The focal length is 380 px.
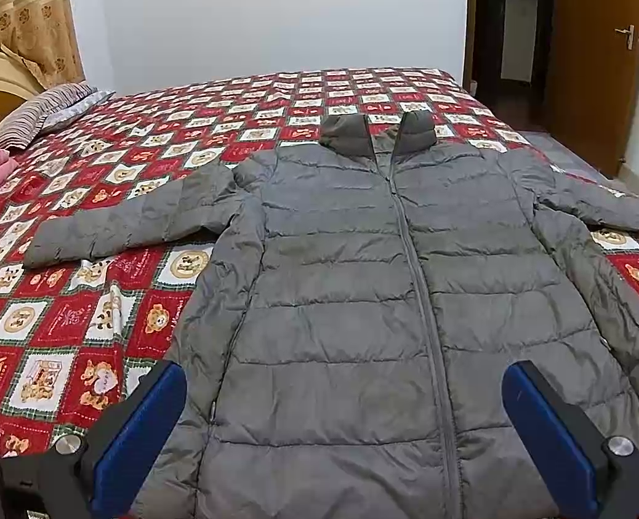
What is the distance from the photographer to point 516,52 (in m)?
3.333

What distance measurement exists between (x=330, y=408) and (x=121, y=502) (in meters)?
0.216

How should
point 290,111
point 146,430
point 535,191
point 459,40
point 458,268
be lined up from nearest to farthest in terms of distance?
point 146,430, point 458,268, point 535,191, point 290,111, point 459,40

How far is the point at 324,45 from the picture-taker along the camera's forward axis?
2.098 m

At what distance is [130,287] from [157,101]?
112.4cm

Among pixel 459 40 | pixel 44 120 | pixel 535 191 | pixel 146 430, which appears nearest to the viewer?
pixel 146 430

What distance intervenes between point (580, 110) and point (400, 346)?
2.642 m

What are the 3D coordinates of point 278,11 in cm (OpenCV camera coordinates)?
(-27.3, -150.9, 195.8)

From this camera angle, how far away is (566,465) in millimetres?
64

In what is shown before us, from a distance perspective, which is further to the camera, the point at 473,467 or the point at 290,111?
the point at 290,111

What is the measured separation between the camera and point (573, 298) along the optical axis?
0.301 meters

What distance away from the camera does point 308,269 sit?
1.291 ft

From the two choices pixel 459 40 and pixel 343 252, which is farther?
pixel 459 40

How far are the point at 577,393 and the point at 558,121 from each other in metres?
2.843

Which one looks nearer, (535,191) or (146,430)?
(146,430)

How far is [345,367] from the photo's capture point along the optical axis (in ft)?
0.972

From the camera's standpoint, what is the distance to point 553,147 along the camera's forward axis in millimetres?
2242

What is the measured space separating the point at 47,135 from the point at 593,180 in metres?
2.819

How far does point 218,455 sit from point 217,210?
31.1 centimetres

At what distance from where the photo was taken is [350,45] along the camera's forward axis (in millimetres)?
2097

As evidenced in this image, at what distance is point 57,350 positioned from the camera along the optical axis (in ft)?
1.092

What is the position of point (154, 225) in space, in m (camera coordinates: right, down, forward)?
(-0.224, -0.045, 0.478)

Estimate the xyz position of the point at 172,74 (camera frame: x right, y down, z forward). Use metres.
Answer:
(-0.990, -1.210, 2.162)
